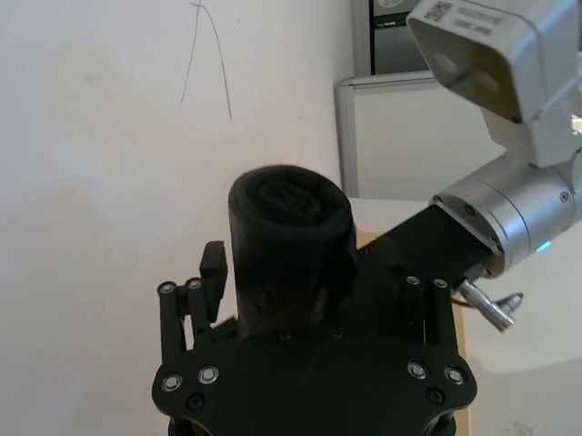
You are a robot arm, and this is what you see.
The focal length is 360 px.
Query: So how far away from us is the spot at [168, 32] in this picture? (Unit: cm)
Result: 27.7cm from the camera.
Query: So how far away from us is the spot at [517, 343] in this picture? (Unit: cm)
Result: 44.6cm from the camera.
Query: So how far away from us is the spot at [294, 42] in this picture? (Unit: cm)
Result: 52.6cm from the camera.
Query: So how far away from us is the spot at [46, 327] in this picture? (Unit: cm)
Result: 20.7cm from the camera.
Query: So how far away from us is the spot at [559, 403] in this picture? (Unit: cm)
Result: 37.7cm from the camera.
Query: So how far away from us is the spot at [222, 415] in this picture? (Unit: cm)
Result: 10.0cm from the camera.
